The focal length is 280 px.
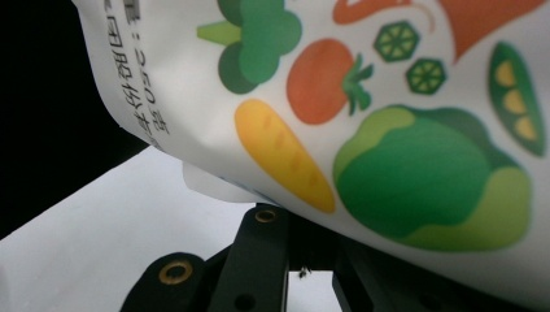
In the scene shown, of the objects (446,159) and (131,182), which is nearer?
(446,159)

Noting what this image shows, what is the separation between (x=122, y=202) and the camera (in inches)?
11.53

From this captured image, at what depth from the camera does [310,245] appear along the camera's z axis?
0.084m

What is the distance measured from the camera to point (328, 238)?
0.270ft

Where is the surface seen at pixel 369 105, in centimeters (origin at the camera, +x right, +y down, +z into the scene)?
(1.6, -0.8, 4.8)

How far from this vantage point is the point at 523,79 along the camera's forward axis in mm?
36

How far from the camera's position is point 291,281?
0.590ft

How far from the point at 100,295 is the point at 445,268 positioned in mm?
242

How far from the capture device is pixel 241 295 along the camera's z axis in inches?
2.08

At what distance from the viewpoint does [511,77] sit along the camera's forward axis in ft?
0.120

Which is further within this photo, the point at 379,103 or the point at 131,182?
the point at 131,182

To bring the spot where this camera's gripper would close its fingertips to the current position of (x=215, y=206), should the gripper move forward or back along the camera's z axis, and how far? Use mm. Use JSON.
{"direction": "forward", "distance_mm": 139}

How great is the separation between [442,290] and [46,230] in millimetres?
361

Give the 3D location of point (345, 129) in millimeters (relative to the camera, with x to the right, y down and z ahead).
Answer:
(13, -5, 50)

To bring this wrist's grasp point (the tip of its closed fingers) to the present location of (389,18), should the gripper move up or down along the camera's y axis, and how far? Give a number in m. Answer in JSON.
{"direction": "up", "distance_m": 0.028}

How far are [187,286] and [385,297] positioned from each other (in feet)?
0.128

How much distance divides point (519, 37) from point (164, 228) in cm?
26.0

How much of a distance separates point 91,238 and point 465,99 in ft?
1.015

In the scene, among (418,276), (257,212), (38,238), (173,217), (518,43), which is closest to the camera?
(518,43)

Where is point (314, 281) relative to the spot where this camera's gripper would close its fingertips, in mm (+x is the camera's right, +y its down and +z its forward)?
(16, 72, 64)

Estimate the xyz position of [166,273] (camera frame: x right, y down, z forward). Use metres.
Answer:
(-0.023, 0.026, 0.061)

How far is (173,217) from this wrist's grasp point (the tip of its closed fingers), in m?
0.180

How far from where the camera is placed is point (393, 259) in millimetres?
64

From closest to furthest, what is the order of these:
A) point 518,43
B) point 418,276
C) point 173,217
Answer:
point 518,43 → point 418,276 → point 173,217

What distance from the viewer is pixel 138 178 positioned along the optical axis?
1.050ft

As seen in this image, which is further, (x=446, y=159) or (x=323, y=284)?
(x=323, y=284)

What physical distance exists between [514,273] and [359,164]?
28 millimetres
